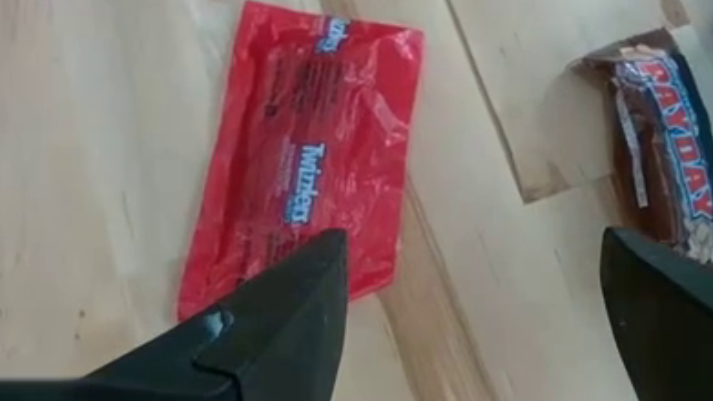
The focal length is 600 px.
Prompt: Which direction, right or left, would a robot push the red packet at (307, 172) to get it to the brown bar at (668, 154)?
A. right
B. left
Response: A

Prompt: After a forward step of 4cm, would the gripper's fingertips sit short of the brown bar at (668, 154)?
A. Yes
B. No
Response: A

